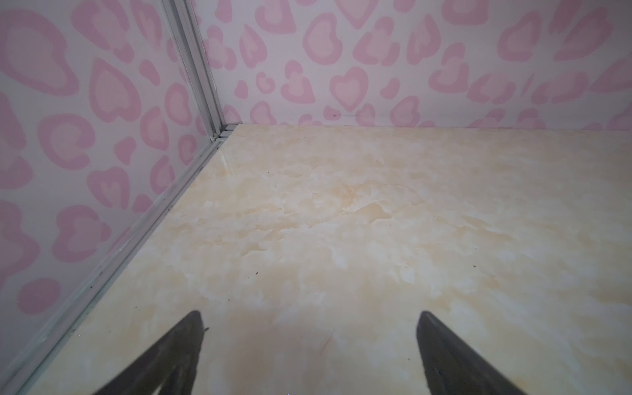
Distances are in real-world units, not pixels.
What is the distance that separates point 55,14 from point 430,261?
18.17 inches

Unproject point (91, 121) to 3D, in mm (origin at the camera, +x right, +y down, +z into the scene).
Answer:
(-268, -88, 274)

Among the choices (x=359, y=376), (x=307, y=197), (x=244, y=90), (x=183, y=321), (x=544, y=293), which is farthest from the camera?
(x=244, y=90)

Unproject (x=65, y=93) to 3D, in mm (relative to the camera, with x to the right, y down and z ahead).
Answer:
(-272, -109, 247)

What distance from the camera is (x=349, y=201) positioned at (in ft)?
0.943

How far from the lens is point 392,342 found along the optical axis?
0.569 feet

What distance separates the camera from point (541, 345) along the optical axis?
0.167 metres

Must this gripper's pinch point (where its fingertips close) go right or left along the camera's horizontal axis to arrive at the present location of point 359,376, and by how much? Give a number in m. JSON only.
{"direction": "right", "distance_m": 0.038}

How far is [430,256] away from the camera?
0.225 meters

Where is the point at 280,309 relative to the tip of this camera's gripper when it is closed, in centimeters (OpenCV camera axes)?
(-2.4, 4.2, 10.2)

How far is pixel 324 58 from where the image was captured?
15.94 inches

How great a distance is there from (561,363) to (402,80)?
400 millimetres

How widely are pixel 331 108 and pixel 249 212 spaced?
0.940 ft

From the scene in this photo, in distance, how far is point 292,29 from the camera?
0.385 m

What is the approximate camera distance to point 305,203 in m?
0.288

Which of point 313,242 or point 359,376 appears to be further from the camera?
point 313,242

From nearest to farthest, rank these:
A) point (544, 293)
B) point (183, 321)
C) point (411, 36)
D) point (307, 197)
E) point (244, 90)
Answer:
1. point (183, 321)
2. point (544, 293)
3. point (307, 197)
4. point (411, 36)
5. point (244, 90)

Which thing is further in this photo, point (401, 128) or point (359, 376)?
point (401, 128)

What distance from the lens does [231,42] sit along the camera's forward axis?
1.346 feet

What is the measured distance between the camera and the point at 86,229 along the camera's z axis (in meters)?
0.275

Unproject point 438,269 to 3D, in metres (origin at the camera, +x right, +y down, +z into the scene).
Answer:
(0.127, 0.065, 0.215)

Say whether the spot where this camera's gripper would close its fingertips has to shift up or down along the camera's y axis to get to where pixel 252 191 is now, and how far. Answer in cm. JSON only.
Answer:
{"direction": "up", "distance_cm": 5.8}

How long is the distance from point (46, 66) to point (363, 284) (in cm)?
38.6

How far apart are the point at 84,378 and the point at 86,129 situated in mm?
252

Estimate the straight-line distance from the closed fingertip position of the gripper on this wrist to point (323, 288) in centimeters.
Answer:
11.8

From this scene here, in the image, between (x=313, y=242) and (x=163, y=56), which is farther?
(x=163, y=56)

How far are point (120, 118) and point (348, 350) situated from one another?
0.388m
